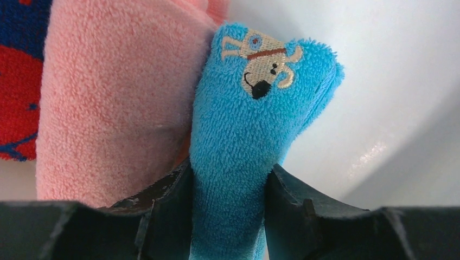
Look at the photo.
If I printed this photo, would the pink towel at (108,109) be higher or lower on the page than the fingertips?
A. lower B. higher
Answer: B
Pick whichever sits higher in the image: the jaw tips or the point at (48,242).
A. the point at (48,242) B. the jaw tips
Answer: B
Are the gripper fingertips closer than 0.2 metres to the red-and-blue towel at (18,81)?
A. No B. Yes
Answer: B
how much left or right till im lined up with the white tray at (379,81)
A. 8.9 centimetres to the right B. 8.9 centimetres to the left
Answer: A
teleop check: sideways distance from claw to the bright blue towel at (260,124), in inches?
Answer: 0.5 inches to the right
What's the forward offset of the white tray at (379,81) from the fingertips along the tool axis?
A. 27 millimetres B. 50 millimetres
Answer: A
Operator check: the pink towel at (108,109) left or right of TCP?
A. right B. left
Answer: B
